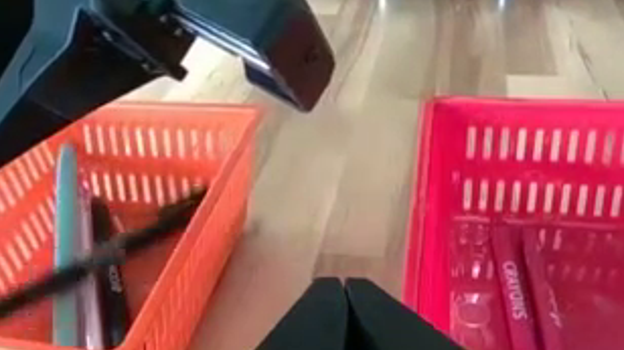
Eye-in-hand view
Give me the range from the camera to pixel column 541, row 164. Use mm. ~289 millimetres
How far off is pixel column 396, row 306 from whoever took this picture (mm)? ~91 millimetres
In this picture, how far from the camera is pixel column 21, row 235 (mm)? ~287 millimetres
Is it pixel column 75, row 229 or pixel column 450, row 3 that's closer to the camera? pixel column 75, row 229
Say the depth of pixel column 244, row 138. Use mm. ~274 millimetres
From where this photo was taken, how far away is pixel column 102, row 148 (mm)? ~317 millimetres
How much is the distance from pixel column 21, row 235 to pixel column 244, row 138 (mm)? ~110 millimetres
